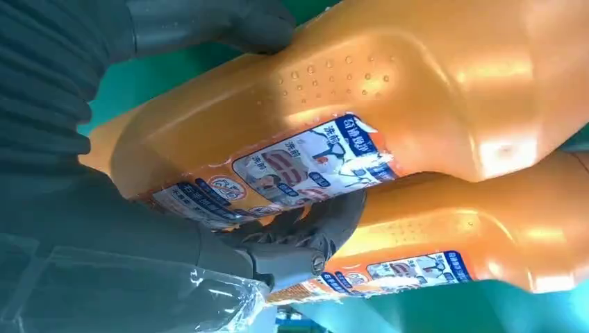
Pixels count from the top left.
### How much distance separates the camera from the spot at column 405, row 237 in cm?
~15.4 cm

